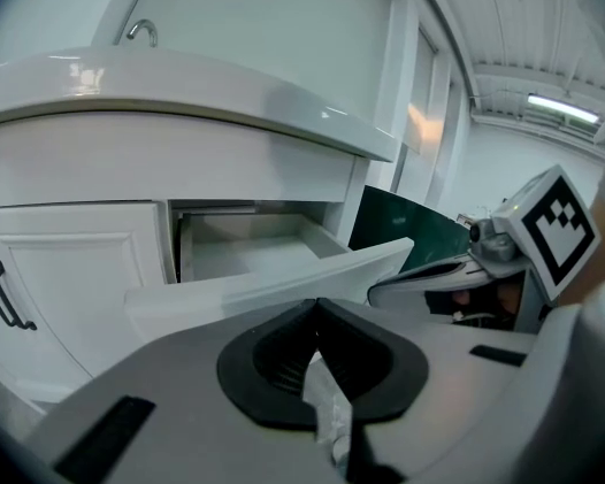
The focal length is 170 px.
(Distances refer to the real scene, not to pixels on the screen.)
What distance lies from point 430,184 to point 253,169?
113.38 inches

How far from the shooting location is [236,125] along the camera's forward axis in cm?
16.1

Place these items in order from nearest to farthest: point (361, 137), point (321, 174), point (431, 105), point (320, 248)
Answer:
point (361, 137)
point (321, 174)
point (320, 248)
point (431, 105)

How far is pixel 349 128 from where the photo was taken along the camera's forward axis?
0.642 ft

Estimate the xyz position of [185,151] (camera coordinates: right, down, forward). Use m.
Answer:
(-0.123, -0.090, 0.147)

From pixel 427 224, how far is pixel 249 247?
436 millimetres

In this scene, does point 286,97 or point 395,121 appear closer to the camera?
point 286,97

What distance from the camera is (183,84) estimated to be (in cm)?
9.2

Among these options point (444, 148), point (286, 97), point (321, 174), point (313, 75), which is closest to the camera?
point (286, 97)

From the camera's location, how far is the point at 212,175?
0.175m

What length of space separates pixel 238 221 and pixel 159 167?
0.598 feet

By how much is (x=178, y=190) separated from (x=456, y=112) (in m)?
3.274

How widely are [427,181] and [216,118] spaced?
217.0cm

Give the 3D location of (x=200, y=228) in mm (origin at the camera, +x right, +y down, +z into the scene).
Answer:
(-177, -21, 279)

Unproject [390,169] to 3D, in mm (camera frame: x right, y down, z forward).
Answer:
(665, -540, 1136)

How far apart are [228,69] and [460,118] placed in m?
3.287

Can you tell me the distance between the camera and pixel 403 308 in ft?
0.454

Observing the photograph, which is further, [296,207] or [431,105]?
[431,105]

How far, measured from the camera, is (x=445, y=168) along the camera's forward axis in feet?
6.245

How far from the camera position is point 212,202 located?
0.974 feet

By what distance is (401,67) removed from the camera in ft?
2.429

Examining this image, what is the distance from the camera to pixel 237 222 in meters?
0.316

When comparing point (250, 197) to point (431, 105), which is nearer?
point (250, 197)
